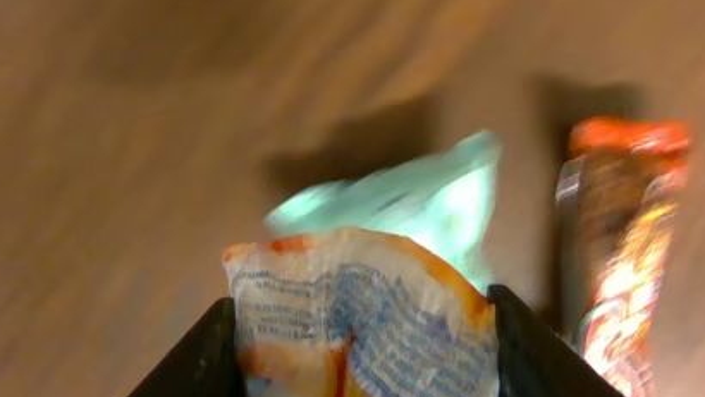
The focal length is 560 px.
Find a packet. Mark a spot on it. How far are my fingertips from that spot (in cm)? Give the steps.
Where the fingertips would meet: at (351, 341), depth ≈ 9.5 cm
Packet: at (367, 344), depth ≈ 8.0 cm
Ahead = object depth - fingertip depth = 8.0 - 9.5 = -1.5 cm
Right of the fingertips ≈ 0.2 cm
Down from the fingertips ≈ -0.5 cm
Straight-line distance = √(ahead² + right² + down²) = √((-1.5)² + 0.2² + (-0.5)²) = 1.6 cm
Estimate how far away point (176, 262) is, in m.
0.234
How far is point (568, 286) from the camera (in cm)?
24.5
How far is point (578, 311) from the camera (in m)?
0.238
